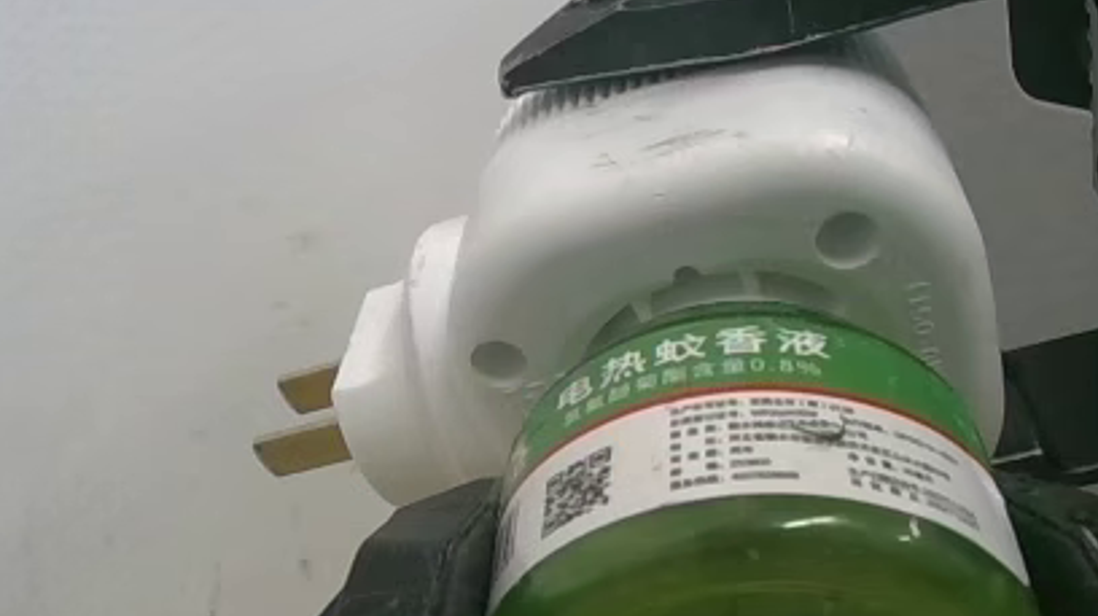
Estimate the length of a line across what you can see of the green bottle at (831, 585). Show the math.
Real size: about 3.7 cm
Opposite edges: (493, 585), (1026, 585)
Size in the image = 1026 - 493 = 533 px
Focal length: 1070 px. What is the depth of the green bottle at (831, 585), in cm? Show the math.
Depth = focal length * real size / size in the image = 1070 * 3.7 / 533 = 7.4 cm
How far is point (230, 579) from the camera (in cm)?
24.3
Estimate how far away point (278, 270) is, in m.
0.258
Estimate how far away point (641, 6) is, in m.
0.098
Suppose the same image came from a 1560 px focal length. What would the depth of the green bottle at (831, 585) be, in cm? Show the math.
Depth = focal length * real size / size in the image = 1560 * 3.7 / 533 = 10.8 cm
